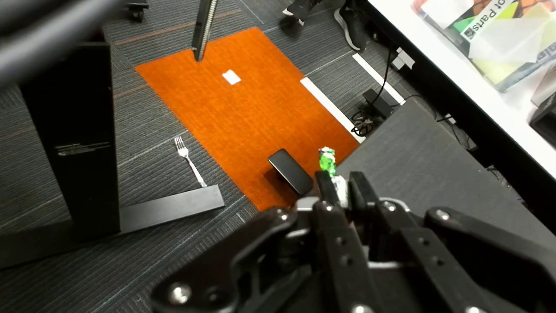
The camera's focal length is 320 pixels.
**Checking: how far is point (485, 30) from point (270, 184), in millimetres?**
roughly 720 mm

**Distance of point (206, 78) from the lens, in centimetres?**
roughly 118.9 cm

